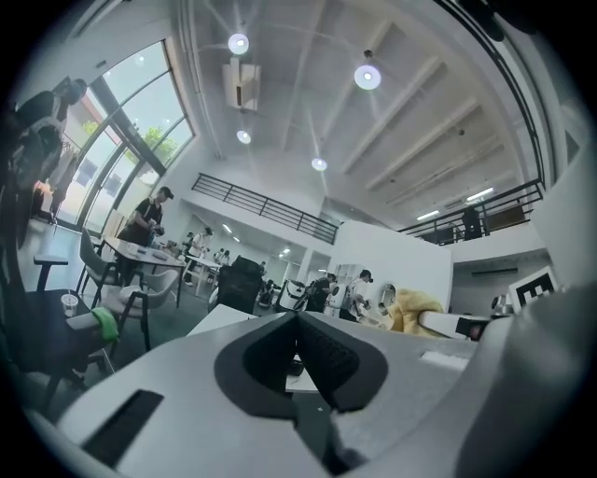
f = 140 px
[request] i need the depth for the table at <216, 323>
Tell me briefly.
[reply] The table at <216, 323> is at a depth of 660 millimeters.
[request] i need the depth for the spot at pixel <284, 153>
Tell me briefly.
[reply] The spot at pixel <284, 153> is at a depth of 5740 millimeters.
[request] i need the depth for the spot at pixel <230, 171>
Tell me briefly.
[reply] The spot at pixel <230, 171> is at a depth of 5190 millimeters.
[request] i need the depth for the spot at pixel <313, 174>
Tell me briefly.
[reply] The spot at pixel <313, 174> is at a depth of 5888 millimeters.
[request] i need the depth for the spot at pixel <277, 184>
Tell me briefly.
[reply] The spot at pixel <277, 184> is at a depth of 5469 millimeters.
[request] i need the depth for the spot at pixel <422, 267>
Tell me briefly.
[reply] The spot at pixel <422, 267> is at a depth of 1787 millimeters.
